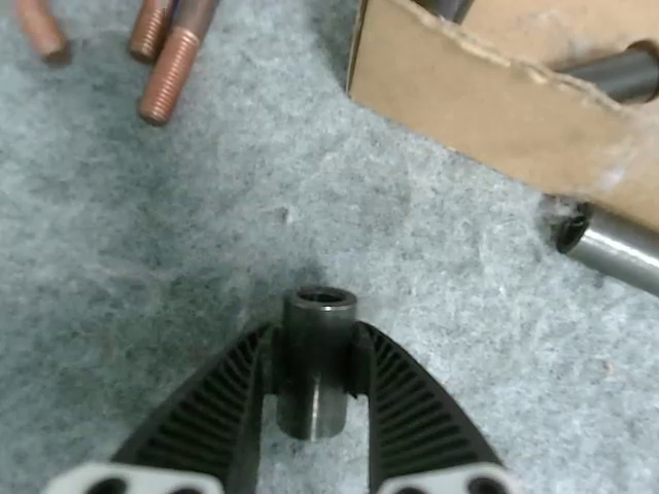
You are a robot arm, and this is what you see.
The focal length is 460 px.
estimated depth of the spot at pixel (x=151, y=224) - 13.6 cm.
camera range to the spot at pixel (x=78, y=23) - 15.1 cm.
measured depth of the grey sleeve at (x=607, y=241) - 14.2 cm.
